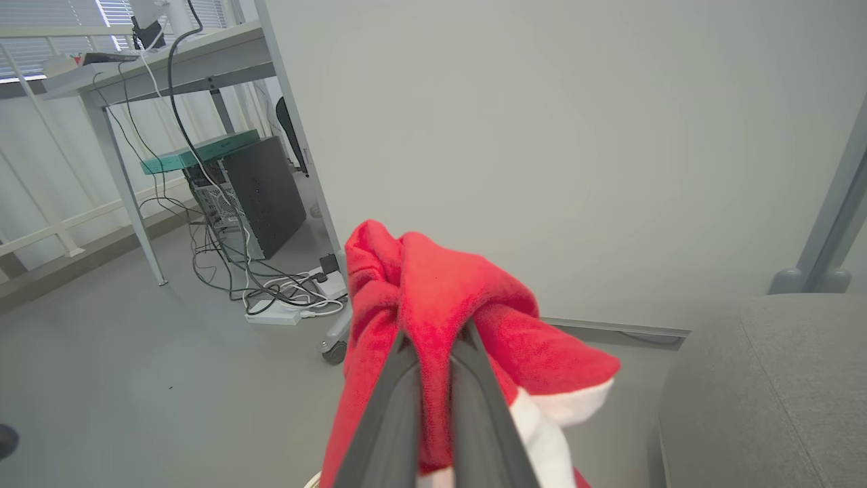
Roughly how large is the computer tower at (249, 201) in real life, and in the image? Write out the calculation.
True size ~ 47.1 cm
Edge pixels: (230, 152), (270, 257)
Apparent size = sqrt((270 - 230)**2 + (257 - 152)**2) = 112 px
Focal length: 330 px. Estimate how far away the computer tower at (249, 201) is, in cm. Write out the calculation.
Distance from the camera = focal length * true size / apparent size = 330 * 47.1 / 112 = 138.8 cm
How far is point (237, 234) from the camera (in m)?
1.461
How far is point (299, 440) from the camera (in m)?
0.696
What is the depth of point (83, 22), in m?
1.836
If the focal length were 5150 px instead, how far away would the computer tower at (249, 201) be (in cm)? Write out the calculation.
Distance from the camera = focal length * true size / apparent size = 5150 * 47.1 / 112 = 2165.8 cm
